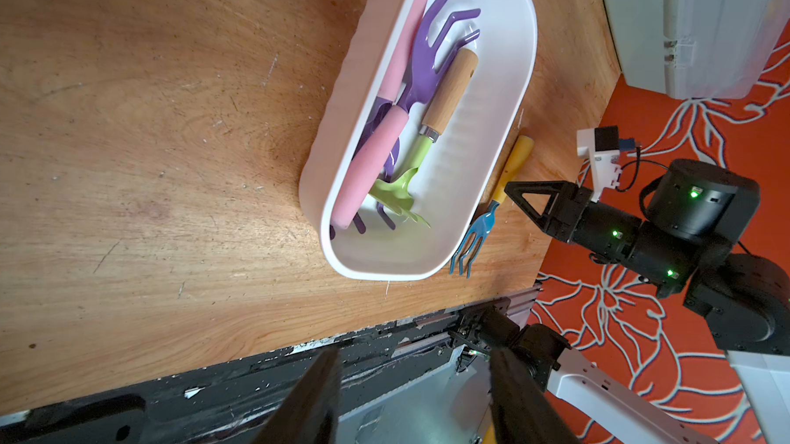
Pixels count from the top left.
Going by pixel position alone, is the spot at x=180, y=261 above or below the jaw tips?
Above.
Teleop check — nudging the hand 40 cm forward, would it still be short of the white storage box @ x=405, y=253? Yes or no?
No.
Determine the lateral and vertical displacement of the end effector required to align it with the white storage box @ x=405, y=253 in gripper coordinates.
0.5 cm to the left, then 7.9 cm down.
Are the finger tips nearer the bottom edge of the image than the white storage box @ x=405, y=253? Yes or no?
Yes.
